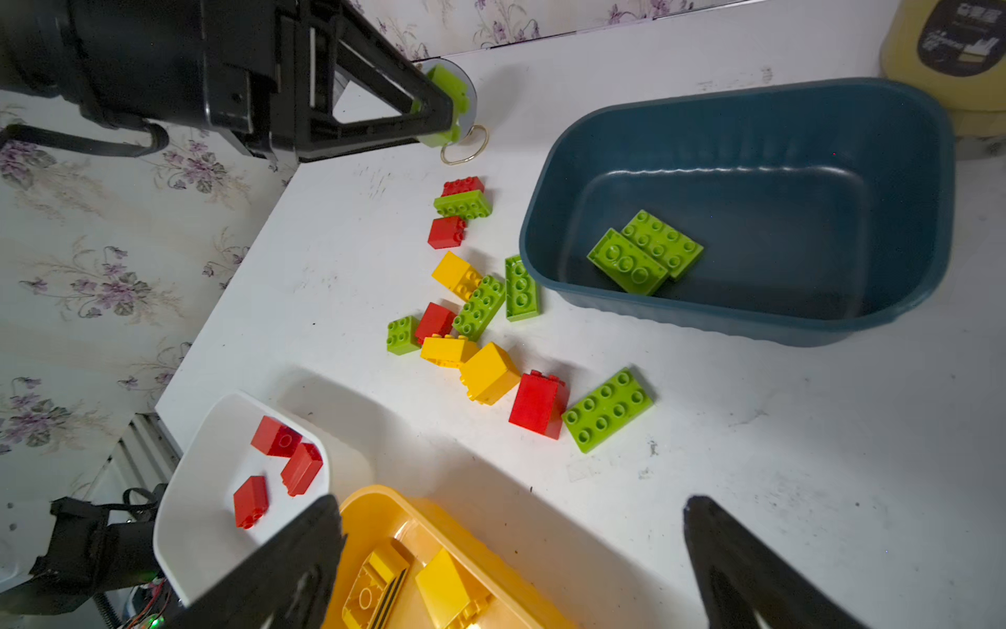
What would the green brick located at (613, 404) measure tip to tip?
around 6.3 centimeters
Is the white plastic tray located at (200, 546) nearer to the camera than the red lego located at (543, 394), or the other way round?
the red lego
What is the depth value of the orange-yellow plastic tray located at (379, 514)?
around 29.4 centimeters
